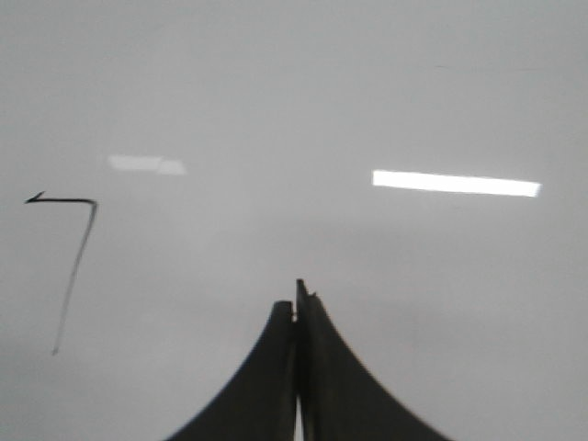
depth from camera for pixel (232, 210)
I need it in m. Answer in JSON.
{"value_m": 0.358}
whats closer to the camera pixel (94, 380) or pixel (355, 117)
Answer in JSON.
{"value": "pixel (355, 117)"}
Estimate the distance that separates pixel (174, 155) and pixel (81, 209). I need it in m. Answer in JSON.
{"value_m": 0.100}
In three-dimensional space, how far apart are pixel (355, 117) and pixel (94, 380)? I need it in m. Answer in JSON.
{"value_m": 0.315}
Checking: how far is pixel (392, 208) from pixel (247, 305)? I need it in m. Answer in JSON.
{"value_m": 0.136}
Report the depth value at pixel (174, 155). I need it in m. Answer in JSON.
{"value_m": 0.371}
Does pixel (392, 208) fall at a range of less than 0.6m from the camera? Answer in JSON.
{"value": true}
